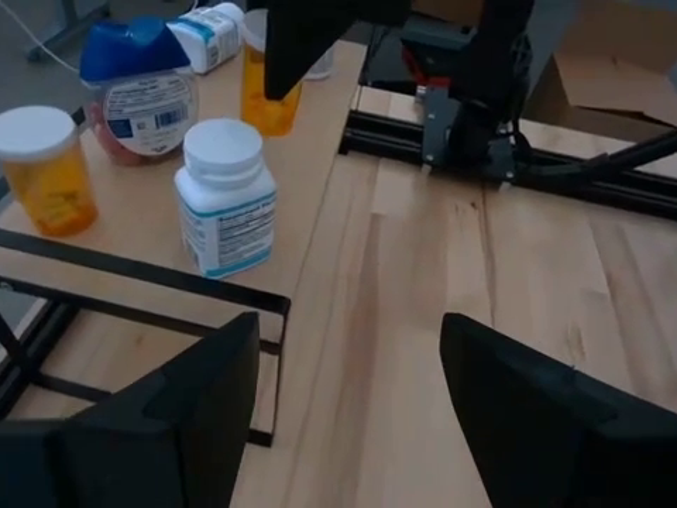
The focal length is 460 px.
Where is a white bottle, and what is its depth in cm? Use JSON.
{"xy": [223, 178], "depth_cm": 22.4}
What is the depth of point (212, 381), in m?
0.07
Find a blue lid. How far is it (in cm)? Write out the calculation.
Position in the image: (136, 48)
Opposite edges: (83, 54), (174, 39)
Size in the image = √((174 - 83)² + (54 - 39)²) = 92 px
Physical size ≈ 5.6 cm
Distance from the camera = focal length · physical size / size in the image = 460 · 5.6 / 92 = 28.0 cm
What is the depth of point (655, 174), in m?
0.65
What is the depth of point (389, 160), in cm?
62.7
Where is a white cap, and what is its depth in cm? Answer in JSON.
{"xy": [28, 133], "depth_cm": 24.1}
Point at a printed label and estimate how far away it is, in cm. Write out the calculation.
Position in the image: (148, 105)
Opposite edges: (107, 124), (194, 108)
Size in the image = √((194 - 107)² + (124 - 108)²) = 88 px
Physical size ≈ 6.0 cm
Distance from the camera = focal length · physical size / size in the image = 460 · 6.0 / 88 = 31.4 cm
